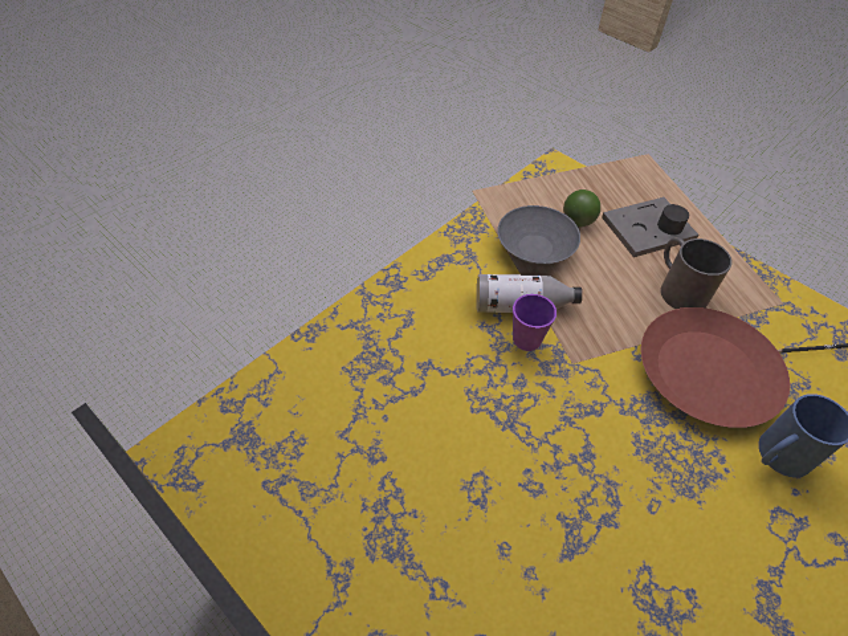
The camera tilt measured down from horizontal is 52°.
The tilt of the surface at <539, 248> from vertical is 90°.
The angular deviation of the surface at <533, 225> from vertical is 56°.
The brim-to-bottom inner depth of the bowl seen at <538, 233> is 1.4 in.
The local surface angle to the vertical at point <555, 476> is 90°.
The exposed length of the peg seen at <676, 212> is 1.4 in.
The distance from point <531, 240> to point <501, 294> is 8.1 in.
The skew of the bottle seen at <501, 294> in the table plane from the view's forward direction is 89°.
